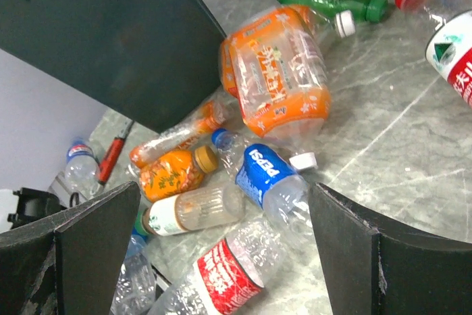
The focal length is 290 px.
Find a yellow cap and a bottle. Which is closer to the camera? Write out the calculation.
Yellow cap: pixel (204, 155), depth ≈ 42.5 cm
Bottle: pixel (468, 39), depth ≈ 26.2 cm
Comparison: 26.2 < 42.5
Answer: bottle
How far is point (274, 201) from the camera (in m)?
0.317
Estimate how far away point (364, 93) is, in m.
0.368
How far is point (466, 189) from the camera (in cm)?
26.6
